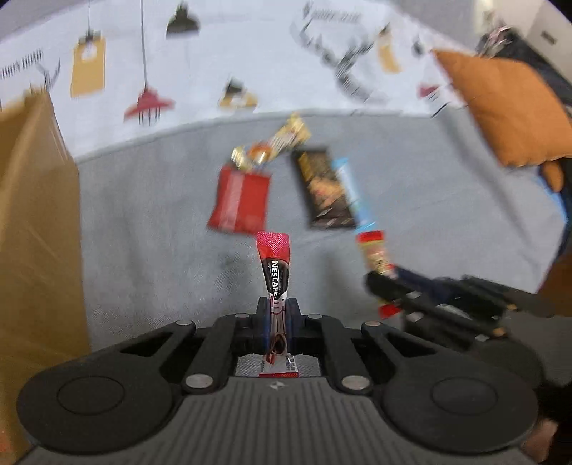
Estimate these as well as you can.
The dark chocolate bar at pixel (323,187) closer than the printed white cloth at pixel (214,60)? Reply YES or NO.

YES

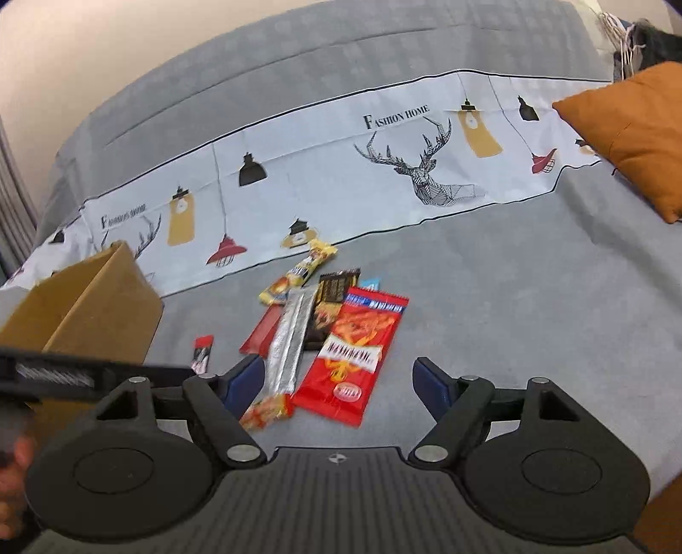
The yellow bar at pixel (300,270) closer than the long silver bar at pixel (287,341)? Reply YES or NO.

NO

